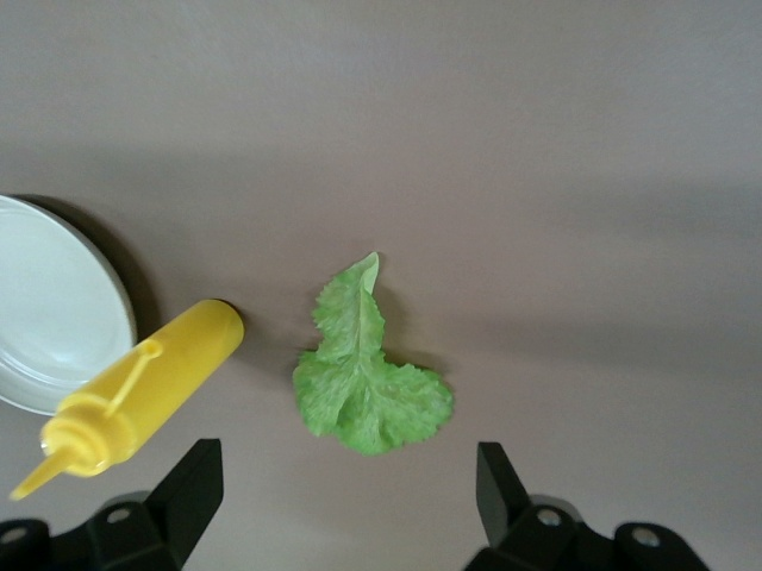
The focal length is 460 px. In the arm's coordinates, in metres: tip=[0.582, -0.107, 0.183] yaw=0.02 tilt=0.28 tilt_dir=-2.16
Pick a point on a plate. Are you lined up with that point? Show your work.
Plate: pixel (67, 321)
Going straight down, the gripper lands at: (407, 283)
Error right in the image ~ -0.294 m
Error up in the image ~ -0.048 m
Image right, in the arm's axes = (cos(yaw), sin(yaw)) = (cos(0.02), sin(0.02)) = (1.000, 0.020)
Image up, in the arm's axes = (-sin(yaw), cos(yaw)) = (-0.020, 1.000)
Move = error right * image right + error up * image up = -0.294 * (1.000, 0.020) + (-0.048) * (-0.020, 1.000) = (-0.293, -0.054) m
New position = tip + move = (0.582, -0.107) + (-0.293, -0.054) = (0.289, -0.161) m
Distance to move = sqrt((-0.293)**2 + (-0.054)**2) = 0.298 m
Lined up (within 0.02 m)? 0.298 >= 0.02, so no
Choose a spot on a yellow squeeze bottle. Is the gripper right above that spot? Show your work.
Yellow squeeze bottle: pixel (107, 419)
Going straight down, the gripper lands at: (407, 283)
Error right in the image ~ -0.140 m
Error up in the image ~ -0.031 m
Image right, in the arm's axes = (cos(yaw), sin(yaw)) = (cos(0.02), sin(0.02)) = (1.000, 0.020)
Image up, in the arm's axes = (-sin(yaw), cos(yaw)) = (-0.020, 1.000)
Move = error right * image right + error up * image up = -0.140 * (1.000, 0.020) + (-0.031) * (-0.020, 1.000) = (-0.139, -0.034) m
New position = tip + move = (0.582, -0.107) + (-0.139, -0.034) = (0.443, -0.141) m
Distance to move = sqrt((-0.139)**2 + (-0.034)**2) = 0.143 m
Lined up (within 0.02 m)? 0.143 >= 0.02, so no
